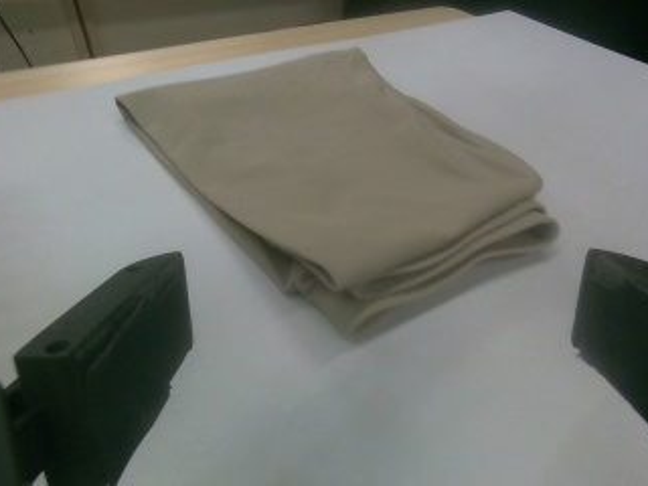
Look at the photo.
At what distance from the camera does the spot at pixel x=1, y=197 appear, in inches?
9.6 in
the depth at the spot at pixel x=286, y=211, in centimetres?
22.5 cm
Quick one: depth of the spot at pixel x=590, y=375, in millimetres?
184 mm
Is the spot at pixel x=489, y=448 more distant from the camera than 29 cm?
no
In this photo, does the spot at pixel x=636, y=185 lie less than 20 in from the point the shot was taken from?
yes
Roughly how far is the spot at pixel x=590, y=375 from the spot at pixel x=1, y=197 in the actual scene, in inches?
12.1 in
